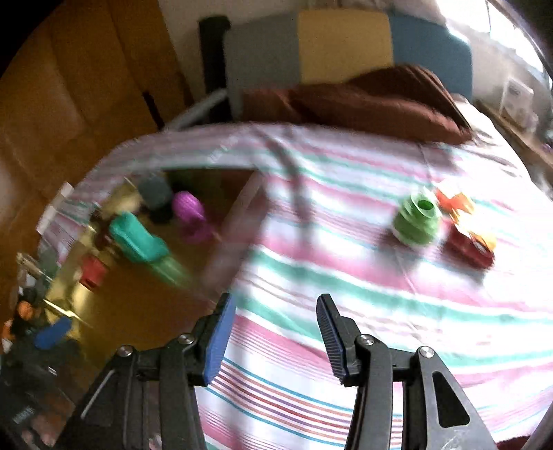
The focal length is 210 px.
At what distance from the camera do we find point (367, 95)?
319 mm

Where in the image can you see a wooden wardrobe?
(68, 86)

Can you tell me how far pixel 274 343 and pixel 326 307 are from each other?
7.9 centimetres

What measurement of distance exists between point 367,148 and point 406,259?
0.207m

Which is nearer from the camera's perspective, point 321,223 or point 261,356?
point 261,356

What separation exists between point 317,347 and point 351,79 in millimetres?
674

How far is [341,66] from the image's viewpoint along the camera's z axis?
1.956ft

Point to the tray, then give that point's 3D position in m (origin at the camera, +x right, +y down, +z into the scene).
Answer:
[137, 312], at (-0.157, 0.080, 0.195)

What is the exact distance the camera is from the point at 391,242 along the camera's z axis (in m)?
0.201

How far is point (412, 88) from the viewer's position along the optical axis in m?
0.315

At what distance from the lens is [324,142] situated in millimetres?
323

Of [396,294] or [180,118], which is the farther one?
[180,118]

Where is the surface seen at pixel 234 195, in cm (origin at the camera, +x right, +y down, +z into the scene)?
(-5.0, -5.6, 25.2)

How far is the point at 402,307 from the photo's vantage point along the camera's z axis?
0.525ft

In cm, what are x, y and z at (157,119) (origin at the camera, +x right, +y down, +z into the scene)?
(-71.3, -73.1, 97.8)

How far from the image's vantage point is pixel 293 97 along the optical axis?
1.245 feet

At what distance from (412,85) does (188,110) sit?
80.9cm

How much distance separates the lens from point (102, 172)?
1.730ft

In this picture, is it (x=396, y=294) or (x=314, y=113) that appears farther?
(x=314, y=113)
